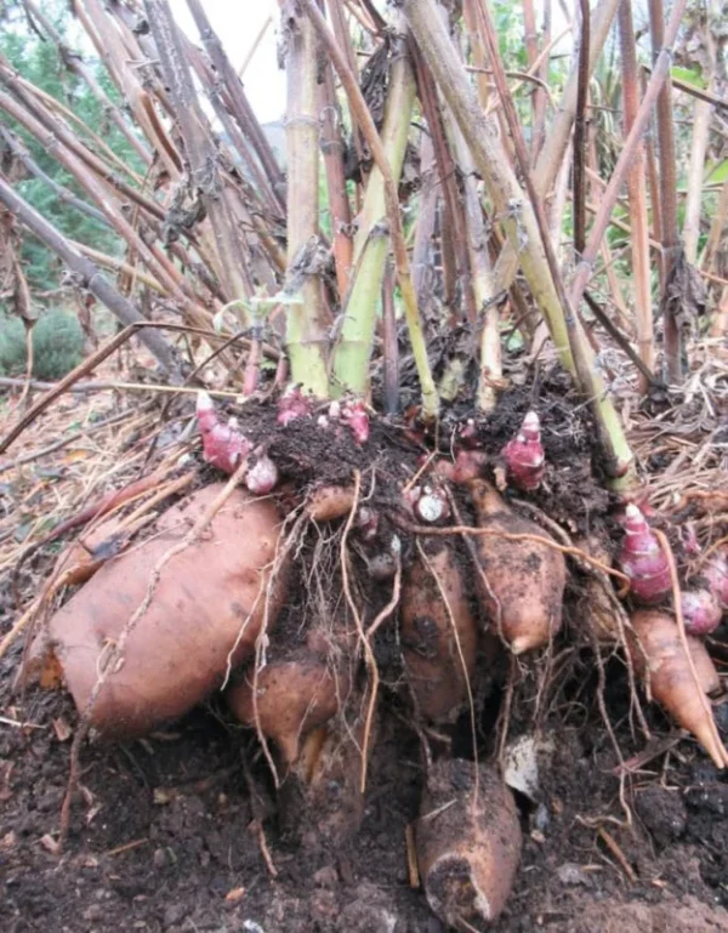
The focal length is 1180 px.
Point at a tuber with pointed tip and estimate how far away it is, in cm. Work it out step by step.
Location: (437, 633)
Edges: (439, 545), (441, 718)
Size in the image = √((441 - 439)² + (718 - 545)²) = 173 px
True size ≈ 11.1 cm
Distance = focal length · true size / size in the image = 1180 · 11.1 / 173 = 75.7 cm
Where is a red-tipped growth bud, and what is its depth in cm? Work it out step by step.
Location: (643, 559)
Edges: (629, 505), (654, 603)
Size in the image = √((654 - 629)² + (603 - 505)²) = 101 px
True size ≈ 6.6 cm
Distance = focal length · true size / size in the image = 1180 · 6.6 / 101 = 77.1 cm
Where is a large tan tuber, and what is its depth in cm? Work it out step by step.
Location: (172, 613)
Edges: (80, 710), (274, 506)
Size in the image = √((274 - 80)² + (710 - 506)²) = 282 px
True size ≈ 16.6 cm
Distance = focal length · true size / size in the image = 1180 · 16.6 / 282 = 69.5 cm
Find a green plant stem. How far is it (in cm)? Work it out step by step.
Location: (373, 238)
Edges: (346, 391), (402, 39)
Size in the image = √((402 - 346)² + (391 - 39)²) = 356 px
True size ≈ 23.4 cm
Distance = focal length · true size / size in the image = 1180 · 23.4 / 356 = 77.6 cm
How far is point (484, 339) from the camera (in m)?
0.790
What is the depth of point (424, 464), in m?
0.761
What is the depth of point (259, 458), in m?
0.726
